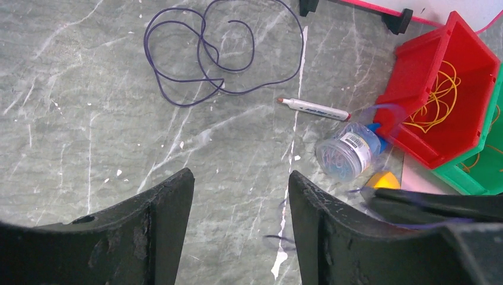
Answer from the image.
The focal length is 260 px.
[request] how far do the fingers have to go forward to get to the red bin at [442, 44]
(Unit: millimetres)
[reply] ~223 mm
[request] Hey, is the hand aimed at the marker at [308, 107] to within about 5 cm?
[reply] no
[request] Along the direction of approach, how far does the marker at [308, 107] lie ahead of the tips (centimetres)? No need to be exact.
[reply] ~16 cm
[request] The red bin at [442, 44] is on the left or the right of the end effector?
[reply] right
